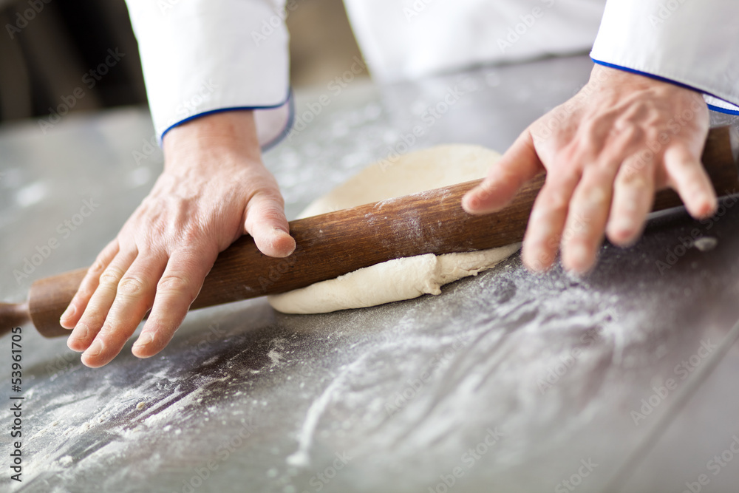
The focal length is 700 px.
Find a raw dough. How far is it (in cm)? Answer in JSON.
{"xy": [403, 268], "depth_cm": 47.9}
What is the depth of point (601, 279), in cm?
43.4
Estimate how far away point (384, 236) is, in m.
0.49
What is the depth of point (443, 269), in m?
0.48
